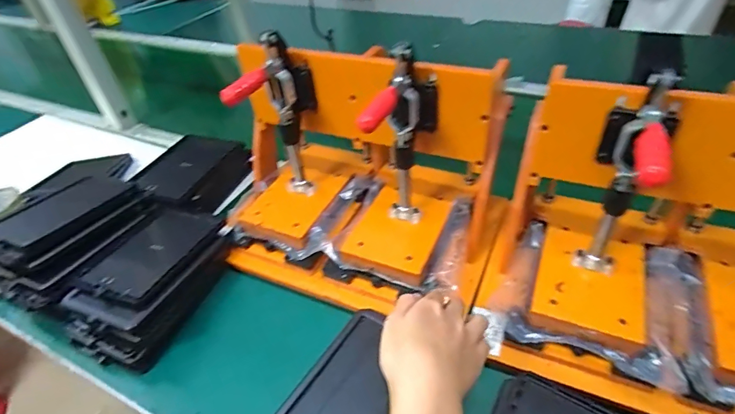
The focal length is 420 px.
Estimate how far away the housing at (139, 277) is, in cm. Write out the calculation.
Edge pixels: (60, 305), (220, 220)
True span ~ 23.5 cm
Apparent span = sqrt((220 - 60)**2 + (305 - 220)**2) = 181 px
Depth = focal length * true span / apparent span = 420 * 23.5 / 181 = 54.5 cm
